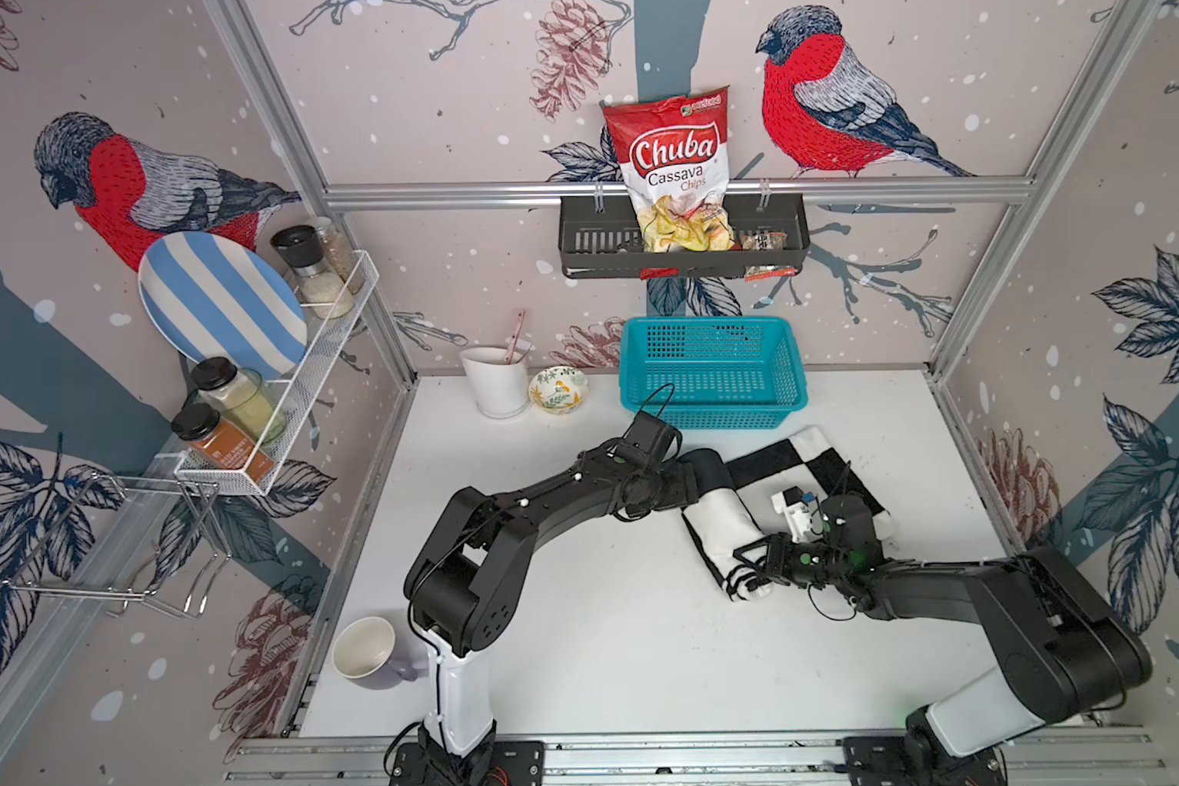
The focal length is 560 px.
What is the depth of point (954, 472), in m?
1.079
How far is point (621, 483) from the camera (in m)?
0.685
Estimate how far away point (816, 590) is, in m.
0.814
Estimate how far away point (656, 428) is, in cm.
76.3
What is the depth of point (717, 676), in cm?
83.8
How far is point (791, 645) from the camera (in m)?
0.860
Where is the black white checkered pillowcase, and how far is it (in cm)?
(732, 510), 93.1 cm
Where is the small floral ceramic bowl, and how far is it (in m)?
(559, 391), 1.194 m
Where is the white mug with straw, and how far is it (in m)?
(497, 374), 1.062 m
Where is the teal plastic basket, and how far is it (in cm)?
(701, 373), 123.2 cm
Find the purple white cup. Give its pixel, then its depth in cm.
(369, 641), 77.8 cm
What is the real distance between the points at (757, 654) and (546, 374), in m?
0.671
